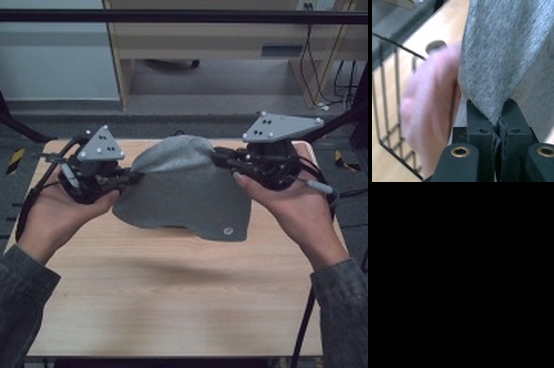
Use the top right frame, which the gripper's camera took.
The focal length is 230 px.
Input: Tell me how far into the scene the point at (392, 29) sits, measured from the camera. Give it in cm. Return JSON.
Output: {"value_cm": 161.4}
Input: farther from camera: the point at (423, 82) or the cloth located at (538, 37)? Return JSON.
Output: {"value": "point at (423, 82)"}
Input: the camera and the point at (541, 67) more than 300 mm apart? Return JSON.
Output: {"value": false}
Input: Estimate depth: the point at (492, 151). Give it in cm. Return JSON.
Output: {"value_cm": 8.2}
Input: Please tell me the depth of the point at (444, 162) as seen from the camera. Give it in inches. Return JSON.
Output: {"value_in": 2.6}
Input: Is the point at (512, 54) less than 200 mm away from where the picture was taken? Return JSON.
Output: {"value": true}
